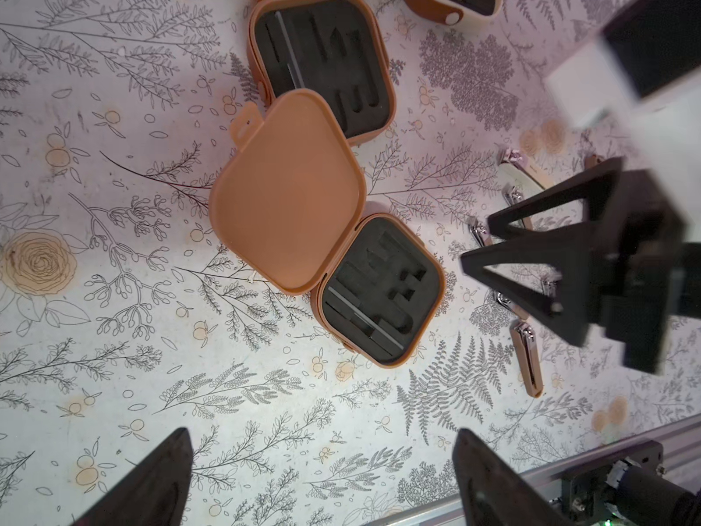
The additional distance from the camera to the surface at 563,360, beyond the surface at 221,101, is 16 centimetres.
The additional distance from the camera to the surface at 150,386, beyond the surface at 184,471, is 11 centimetres.
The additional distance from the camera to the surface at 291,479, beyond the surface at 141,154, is 5 centimetres.
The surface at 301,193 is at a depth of 20 centimetres.
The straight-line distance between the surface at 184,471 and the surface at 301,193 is 16 centimetres.
